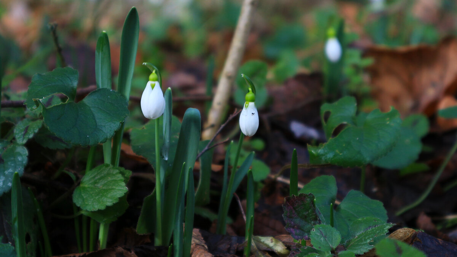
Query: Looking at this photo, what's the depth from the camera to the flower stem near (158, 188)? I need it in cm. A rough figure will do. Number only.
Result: 28
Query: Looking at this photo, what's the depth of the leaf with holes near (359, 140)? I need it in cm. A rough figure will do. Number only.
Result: 31
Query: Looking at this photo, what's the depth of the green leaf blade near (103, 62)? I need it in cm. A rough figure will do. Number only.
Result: 28
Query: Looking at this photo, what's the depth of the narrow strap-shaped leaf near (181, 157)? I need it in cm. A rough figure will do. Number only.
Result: 28
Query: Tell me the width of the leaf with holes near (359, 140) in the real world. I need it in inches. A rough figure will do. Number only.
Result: 2
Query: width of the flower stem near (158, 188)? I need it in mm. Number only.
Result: 3
